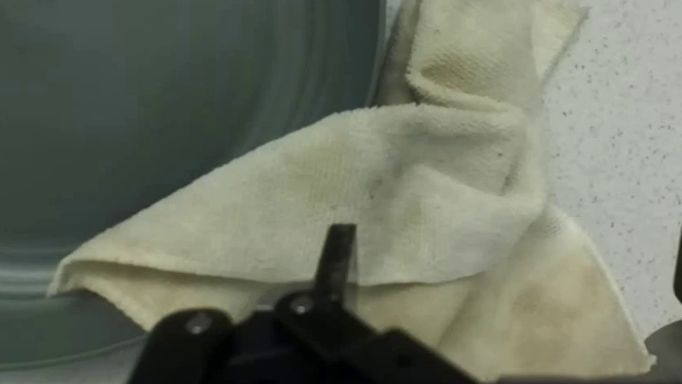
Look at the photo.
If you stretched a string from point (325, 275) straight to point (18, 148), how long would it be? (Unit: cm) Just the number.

15.7

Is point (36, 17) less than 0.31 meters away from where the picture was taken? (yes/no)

yes

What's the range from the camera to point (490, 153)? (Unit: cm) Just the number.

22.6

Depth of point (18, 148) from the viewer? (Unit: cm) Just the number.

23.2

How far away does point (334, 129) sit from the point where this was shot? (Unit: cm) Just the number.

20.4

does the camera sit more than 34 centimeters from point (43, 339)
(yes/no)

no

